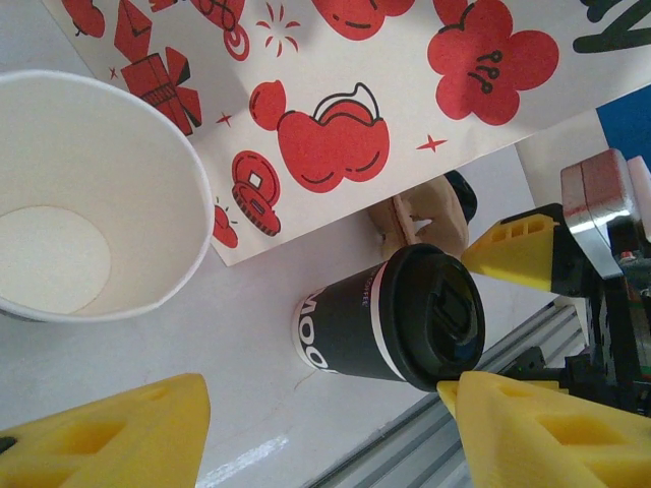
<question>Looking at this photo, what's the depth of pixel x=347, y=337 in cm?</question>
<answer>24.5 cm</answer>
<question>Looking at this photo, what's the depth of pixel x=217, y=81 in cm?</question>
<answer>20.8 cm</answer>
<question>Looking at this photo, what's the depth of pixel x=68, y=151 in cm?</question>
<answer>17.3 cm</answer>
